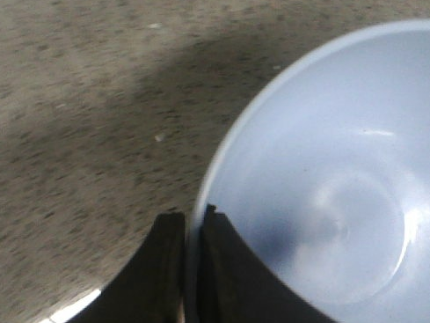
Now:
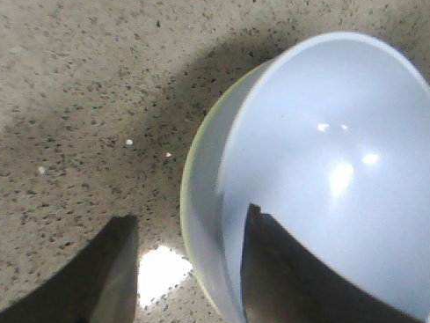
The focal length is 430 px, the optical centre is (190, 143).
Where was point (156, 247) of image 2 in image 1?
hidden
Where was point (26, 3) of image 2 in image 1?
out of view
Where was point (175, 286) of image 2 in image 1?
hidden
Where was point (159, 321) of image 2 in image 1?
hidden
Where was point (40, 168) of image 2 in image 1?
[160, 134]
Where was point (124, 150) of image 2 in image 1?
hidden
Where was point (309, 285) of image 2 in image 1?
on the gripper
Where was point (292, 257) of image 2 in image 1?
on the gripper
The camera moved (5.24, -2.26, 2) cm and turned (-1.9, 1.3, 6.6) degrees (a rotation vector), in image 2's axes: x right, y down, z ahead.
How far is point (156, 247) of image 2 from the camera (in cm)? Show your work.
Same point in image 1: hidden, so can't triangulate
Estimated depth ≈ 22.2 cm
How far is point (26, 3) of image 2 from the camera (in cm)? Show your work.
Same point in image 1: out of view, so can't triangulate
Estimated depth ≈ 21.6 cm
